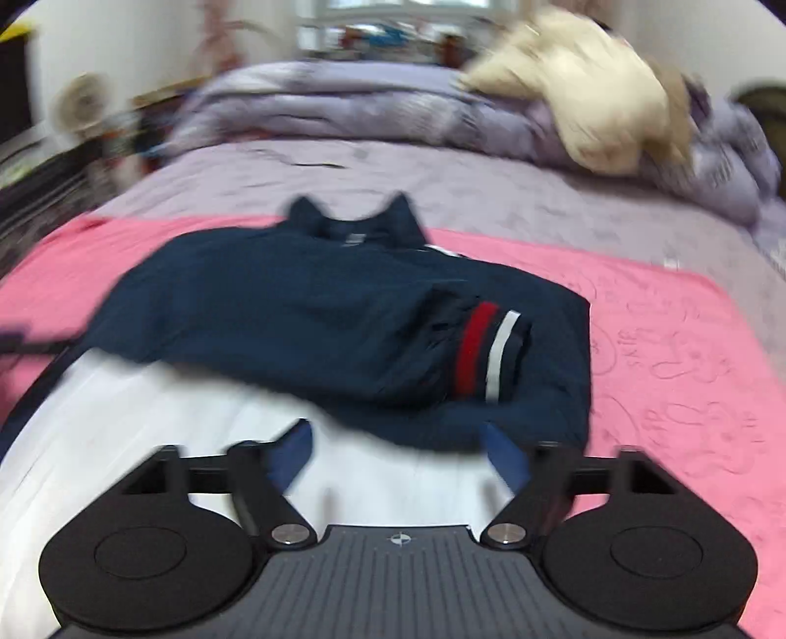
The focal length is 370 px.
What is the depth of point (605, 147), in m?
0.569
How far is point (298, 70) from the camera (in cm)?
77.2
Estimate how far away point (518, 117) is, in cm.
69.1
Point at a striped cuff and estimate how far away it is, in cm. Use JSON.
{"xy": [495, 334], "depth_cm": 24.9}
